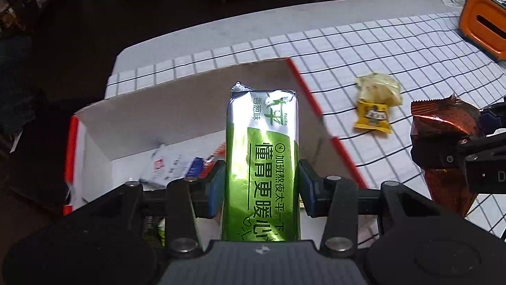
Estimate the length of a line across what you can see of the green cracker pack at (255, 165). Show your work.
Actual span ≈ 3.6 cm
Edge pixels: (226, 165), (296, 165)
Span in the image = 296 - 226 = 70 px
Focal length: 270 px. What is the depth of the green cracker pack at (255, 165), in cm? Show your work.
Distance from the camera = focal length × actual span / span in the image = 270 × 3.6 / 70 = 13.9 cm
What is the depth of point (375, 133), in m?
0.370
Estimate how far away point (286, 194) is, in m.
0.127
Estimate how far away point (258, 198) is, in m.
0.126
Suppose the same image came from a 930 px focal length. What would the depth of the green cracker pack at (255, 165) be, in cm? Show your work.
Distance from the camera = focal length × actual span / span in the image = 930 × 3.6 / 70 = 47.8 cm
